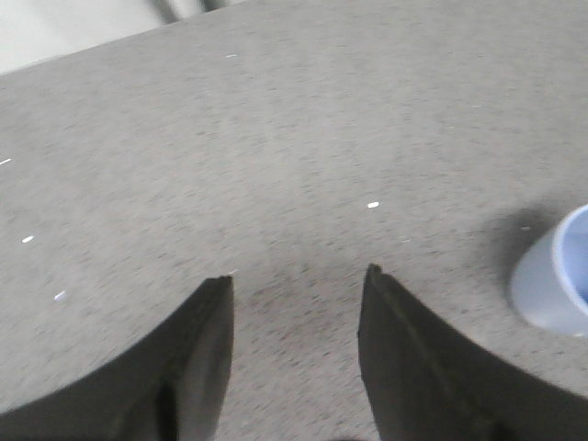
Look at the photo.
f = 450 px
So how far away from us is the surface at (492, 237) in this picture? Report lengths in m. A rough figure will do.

The camera is separated from the surface at (492, 237) by 0.37 m.

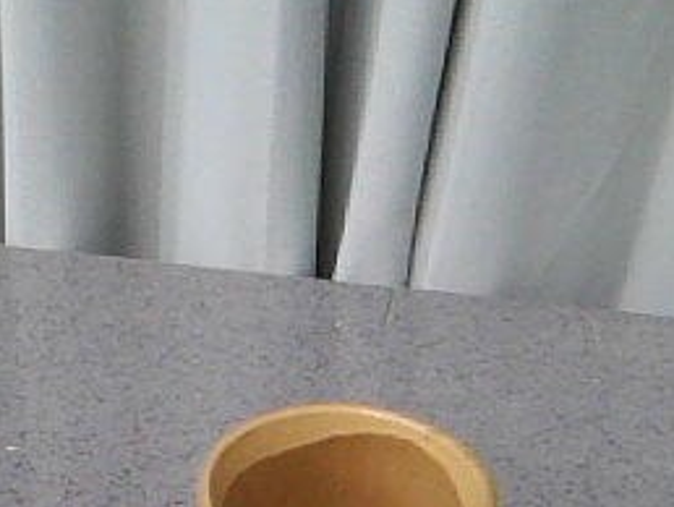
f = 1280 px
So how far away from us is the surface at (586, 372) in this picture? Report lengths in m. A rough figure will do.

The camera is separated from the surface at (586, 372) by 0.66 m.

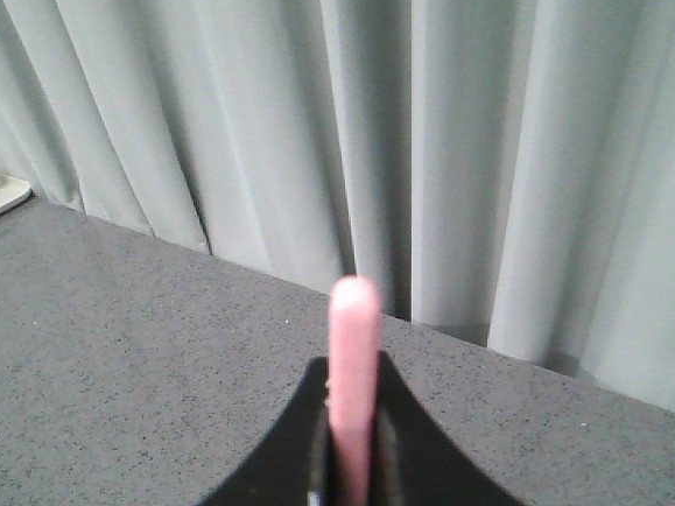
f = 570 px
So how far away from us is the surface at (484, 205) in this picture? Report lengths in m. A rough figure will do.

The camera is separated from the surface at (484, 205) by 0.53 m.

